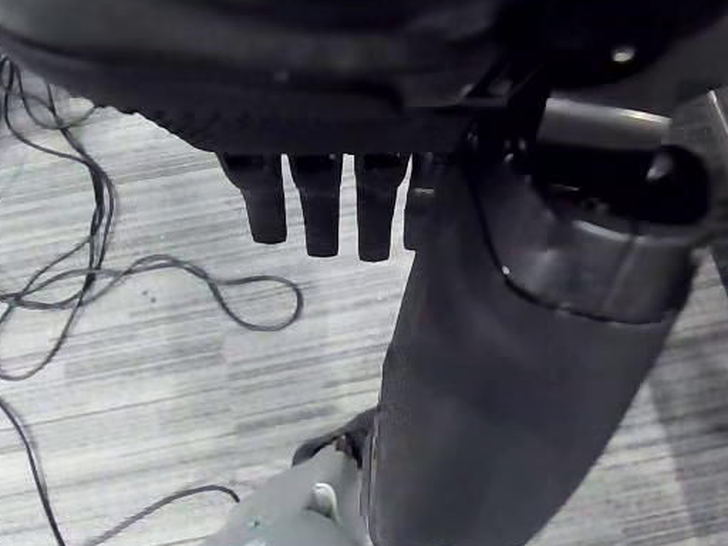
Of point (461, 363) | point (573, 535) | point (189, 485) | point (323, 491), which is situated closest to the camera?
point (461, 363)

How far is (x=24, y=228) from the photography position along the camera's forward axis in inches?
28.14

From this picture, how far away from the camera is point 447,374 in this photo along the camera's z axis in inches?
2.80

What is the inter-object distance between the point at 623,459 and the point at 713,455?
119mm

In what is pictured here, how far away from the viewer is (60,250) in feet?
2.301

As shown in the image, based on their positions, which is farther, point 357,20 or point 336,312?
point 336,312

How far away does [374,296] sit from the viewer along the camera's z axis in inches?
25.05

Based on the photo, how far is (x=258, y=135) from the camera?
7.7 cm

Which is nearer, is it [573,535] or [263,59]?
[263,59]

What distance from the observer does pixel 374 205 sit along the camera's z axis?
0.133 m

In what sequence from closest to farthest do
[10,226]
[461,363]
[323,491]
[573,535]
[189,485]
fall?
[461,363] → [323,491] → [573,535] → [189,485] → [10,226]

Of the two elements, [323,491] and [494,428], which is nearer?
[494,428]

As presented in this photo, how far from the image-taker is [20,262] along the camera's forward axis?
0.702 m

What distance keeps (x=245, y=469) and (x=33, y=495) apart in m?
0.303

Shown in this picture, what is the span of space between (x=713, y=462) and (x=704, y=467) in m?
0.013

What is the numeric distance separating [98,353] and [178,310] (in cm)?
13.1

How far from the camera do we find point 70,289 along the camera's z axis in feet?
2.250

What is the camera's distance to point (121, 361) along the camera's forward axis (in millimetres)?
653

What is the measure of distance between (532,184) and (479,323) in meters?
0.021

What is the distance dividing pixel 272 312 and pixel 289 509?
36.2cm

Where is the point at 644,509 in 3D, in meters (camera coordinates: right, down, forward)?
(0.365, 0.308, 0.535)

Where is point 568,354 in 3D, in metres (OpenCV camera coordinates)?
(0.027, 0.011, 0.056)

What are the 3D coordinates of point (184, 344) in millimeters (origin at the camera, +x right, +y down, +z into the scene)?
(-266, 107, 651)
